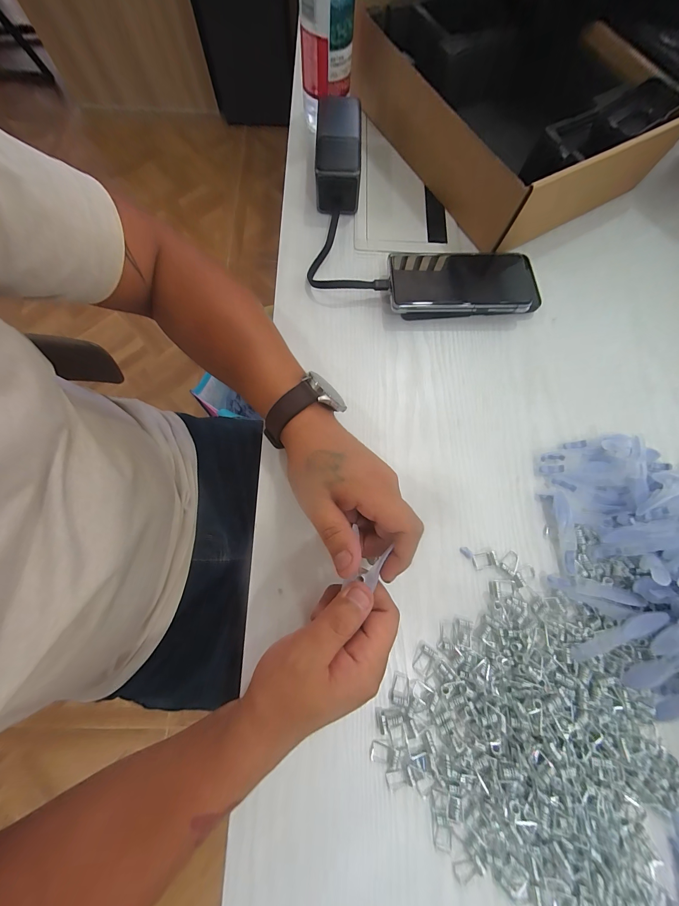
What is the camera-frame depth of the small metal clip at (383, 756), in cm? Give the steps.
Edge pixels: (370, 748), (400, 759)
Physical size across the line of sight ≈ 2.6 cm
Size in pixels = √((400 - 370)² + (759 - 748)²) = 32 px
Focal length ≈ 310 px
Depth = focal length · physical size / size in pixels = 310 · 2.6 / 32 = 25.2 cm
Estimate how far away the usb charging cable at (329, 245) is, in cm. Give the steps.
Edge pixels: (307, 280), (388, 280)
Physical size across the line of sight ≈ 9.7 cm
Size in pixels = 388 - 307 = 81 px
Depth = focal length · physical size / size in pixels = 310 · 9.7 / 81 = 37.1 cm
